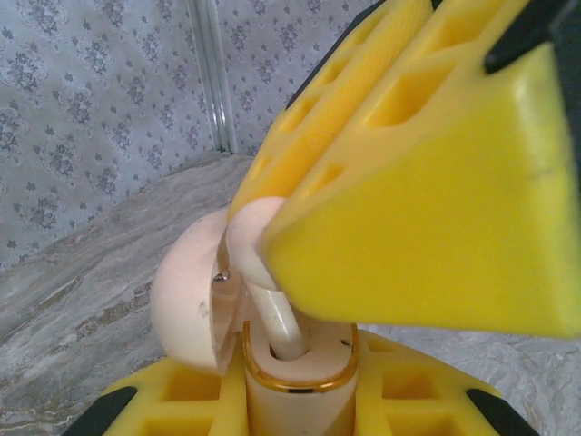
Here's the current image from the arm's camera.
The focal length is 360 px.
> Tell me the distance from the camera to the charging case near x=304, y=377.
0.058 m
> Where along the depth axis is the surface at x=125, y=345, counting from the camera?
0.364 m
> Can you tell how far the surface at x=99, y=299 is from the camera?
0.424 m
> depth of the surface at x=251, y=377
0.060 m
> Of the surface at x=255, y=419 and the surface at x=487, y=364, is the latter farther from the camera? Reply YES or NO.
YES
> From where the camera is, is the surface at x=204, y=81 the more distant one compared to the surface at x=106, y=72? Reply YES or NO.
YES
